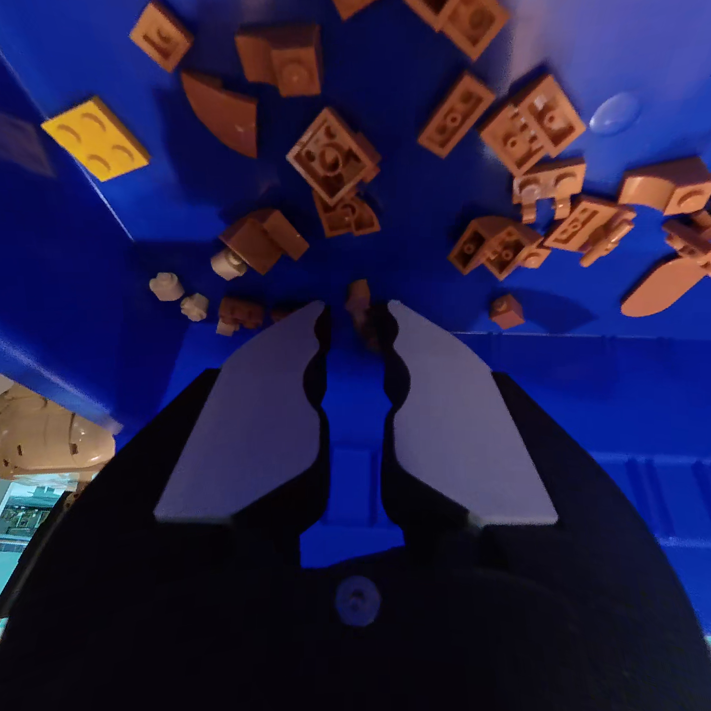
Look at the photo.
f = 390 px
1. Could you estimate how far point (650, 112) is from the camera?
About 8.0 cm
2. What's the distance from my viewpoint to point (530, 355)?
About 15.8 cm
3. Checking: how far is point (372, 417) from my camera right now?
About 14.9 cm
4. Along the optical axis, what's the offset from point (184, 21) to point (13, 443)?
About 7.8 cm
